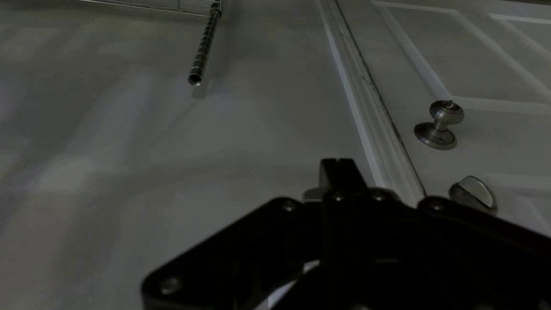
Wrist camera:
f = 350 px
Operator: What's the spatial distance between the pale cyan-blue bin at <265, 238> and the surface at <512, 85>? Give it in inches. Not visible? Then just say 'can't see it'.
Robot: can't see it
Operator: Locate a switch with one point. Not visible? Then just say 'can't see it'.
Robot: can't see it
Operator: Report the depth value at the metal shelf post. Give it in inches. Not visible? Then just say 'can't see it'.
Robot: 24.5
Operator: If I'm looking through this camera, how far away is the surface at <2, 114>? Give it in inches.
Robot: 19.5
